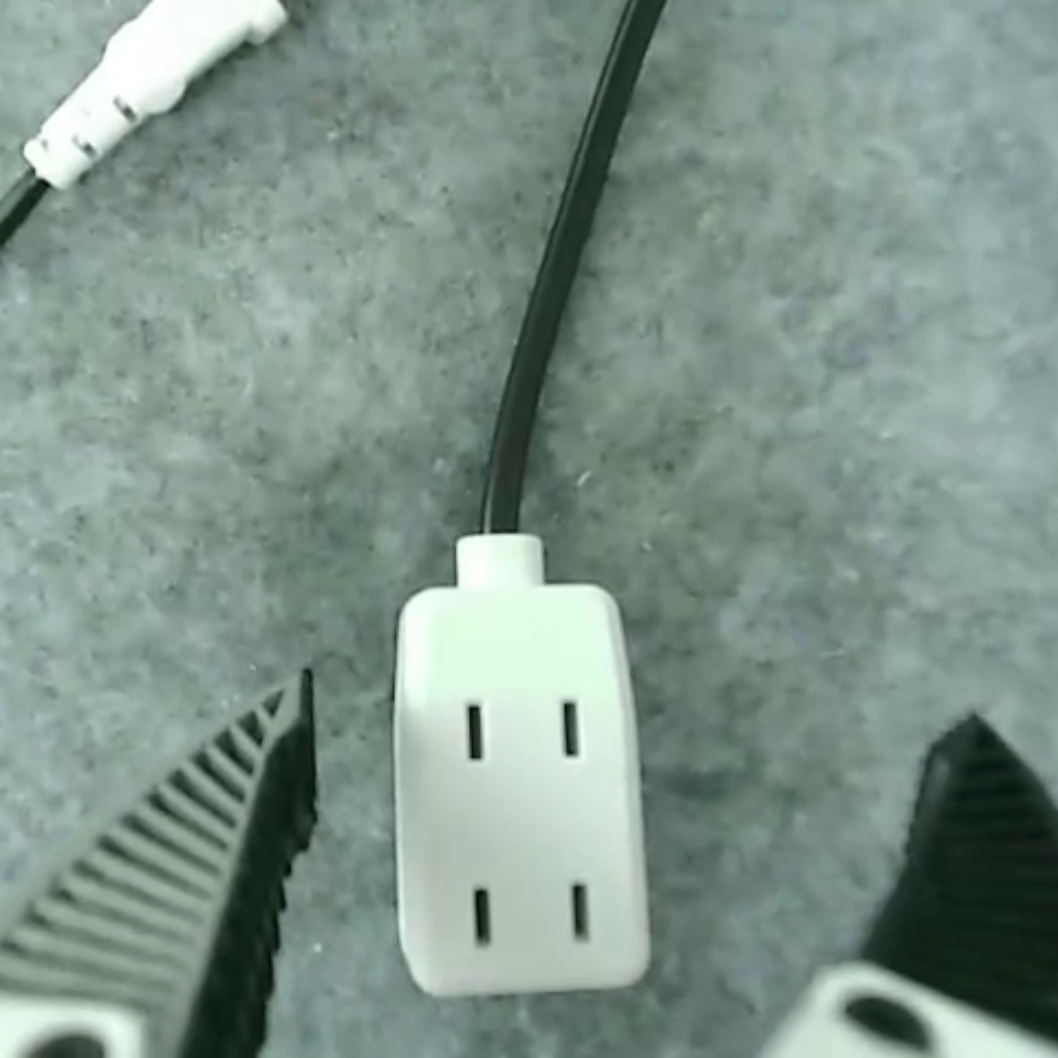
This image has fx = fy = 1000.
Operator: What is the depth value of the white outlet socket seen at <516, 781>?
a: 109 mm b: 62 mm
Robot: a: 109 mm
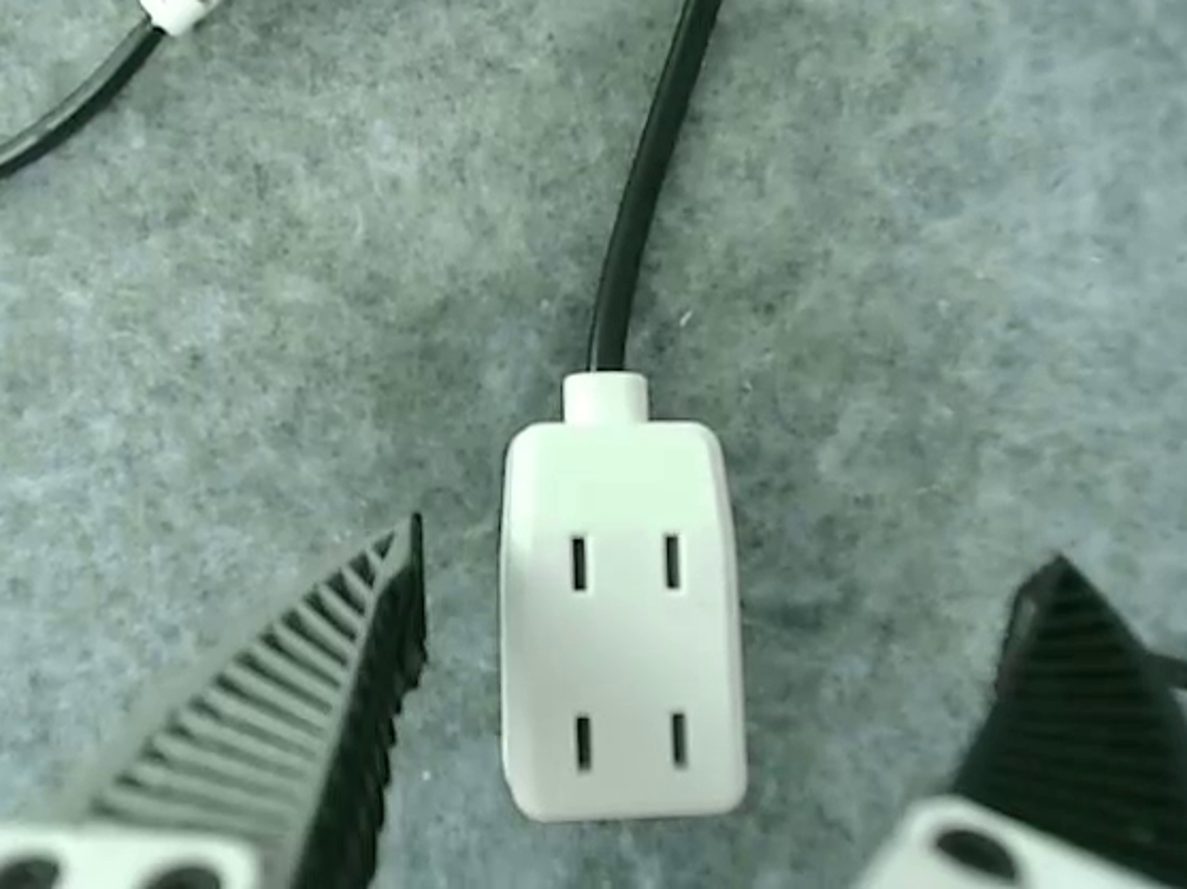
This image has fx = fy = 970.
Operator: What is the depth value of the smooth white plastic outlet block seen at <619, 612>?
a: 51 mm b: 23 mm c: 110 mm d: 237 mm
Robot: c: 110 mm
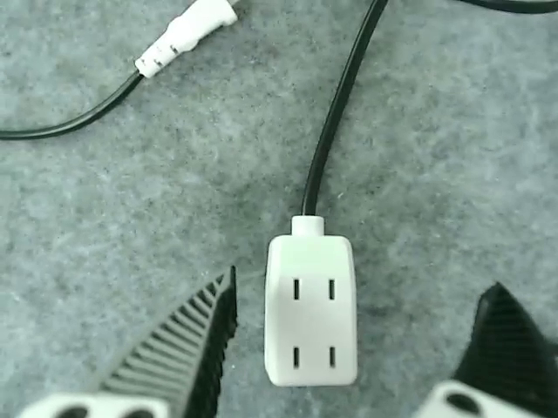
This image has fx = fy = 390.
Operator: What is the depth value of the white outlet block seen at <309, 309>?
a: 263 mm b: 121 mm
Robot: b: 121 mm
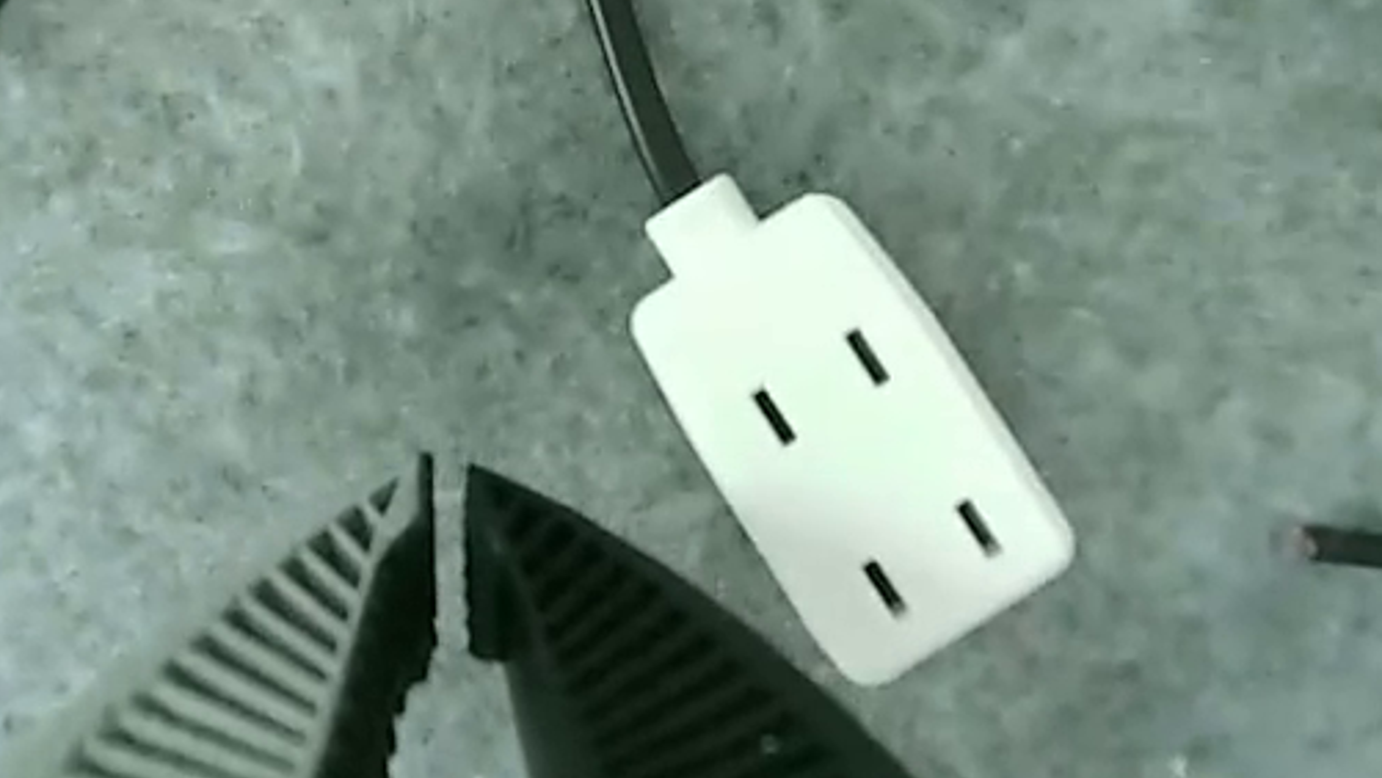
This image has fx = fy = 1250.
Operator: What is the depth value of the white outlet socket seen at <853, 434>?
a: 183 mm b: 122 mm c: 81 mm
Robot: b: 122 mm
